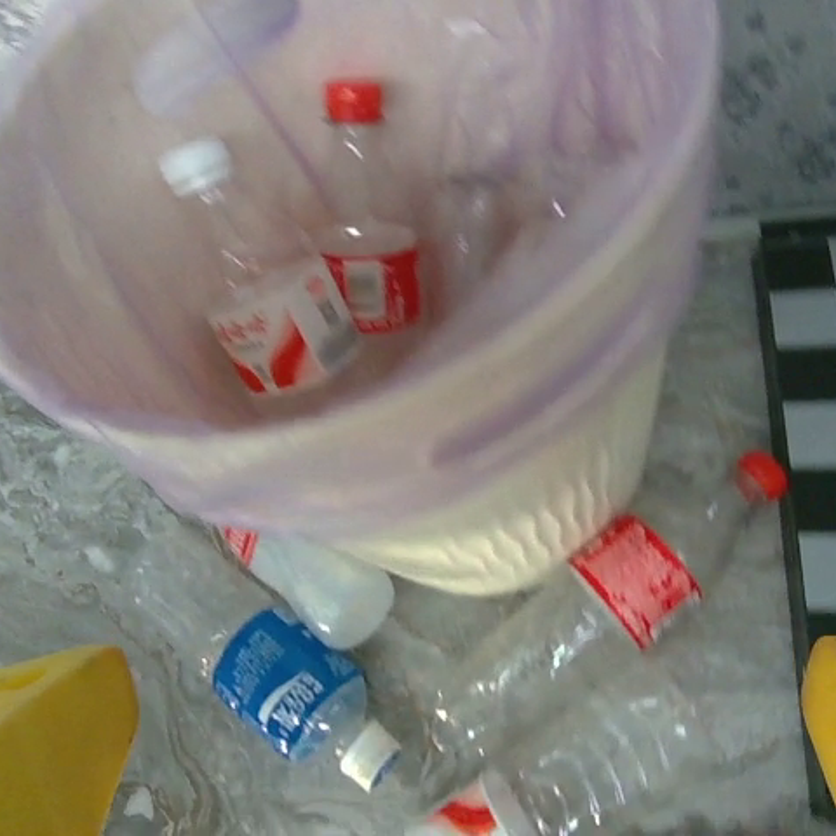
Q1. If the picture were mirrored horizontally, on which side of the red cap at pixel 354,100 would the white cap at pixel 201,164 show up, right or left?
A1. right

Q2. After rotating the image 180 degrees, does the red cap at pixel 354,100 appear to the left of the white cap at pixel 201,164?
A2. yes

